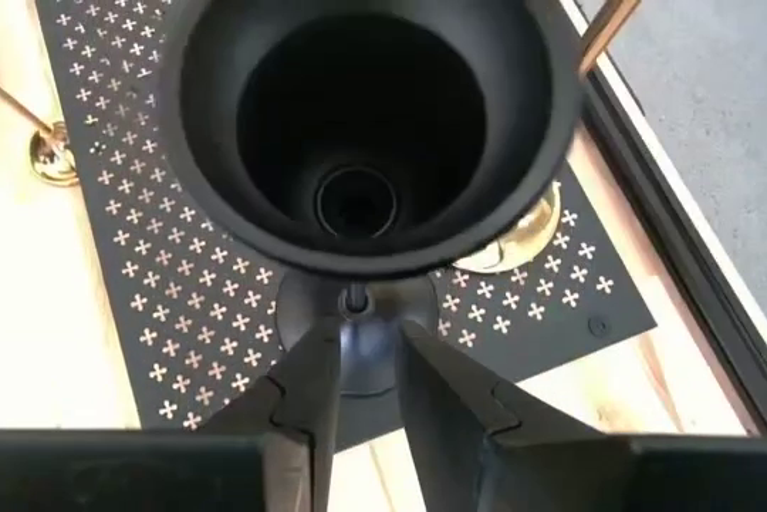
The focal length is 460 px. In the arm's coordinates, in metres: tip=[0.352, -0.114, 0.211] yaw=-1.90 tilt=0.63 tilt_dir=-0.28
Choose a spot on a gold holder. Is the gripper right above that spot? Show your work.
Gold holder: at (520, 243)
Spot straight below the gripper: (352, 371)
Gap right in the image ≈ 0.070 m
Gap up in the image ≈ 0.047 m
Image right, in the arm's axes = (cos(yaw), sin(yaw)) = (cos(-1.90), sin(-1.90)) = (-0.323, -0.946)
Image up, in the arm's axes = (-sin(yaw), cos(yaw)) = (0.946, -0.323)
Move = gap right * image right + gap up * image up = 0.070 * (-0.323, -0.946) + 0.047 * (0.946, -0.323) = (0.022, -0.081) m
Goal = tip + move = (0.352, -0.114) + (0.022, -0.081) = (0.374, -0.195) m
Distance to move = sqrt(0.022^2 + (-0.081)^2) = 0.084 m
Lined up (within 0.02 m)? 0.084 >= 0.02, so no
